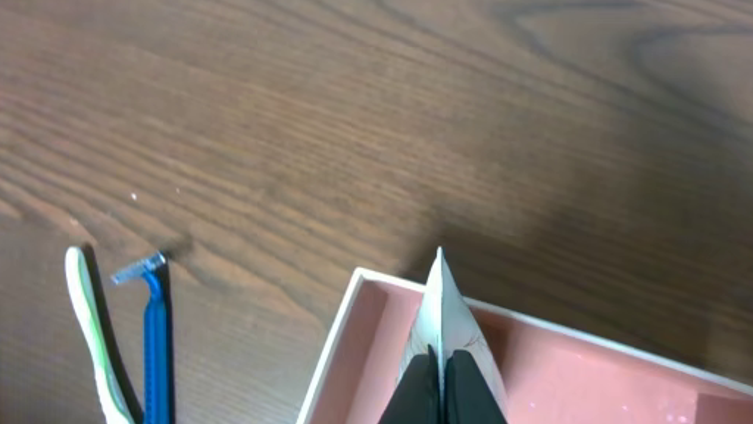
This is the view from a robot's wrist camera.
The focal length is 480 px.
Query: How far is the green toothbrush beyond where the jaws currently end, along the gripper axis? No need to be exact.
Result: 121mm
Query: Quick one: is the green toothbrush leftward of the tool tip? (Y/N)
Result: Y
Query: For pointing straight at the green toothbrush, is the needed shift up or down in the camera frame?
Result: down
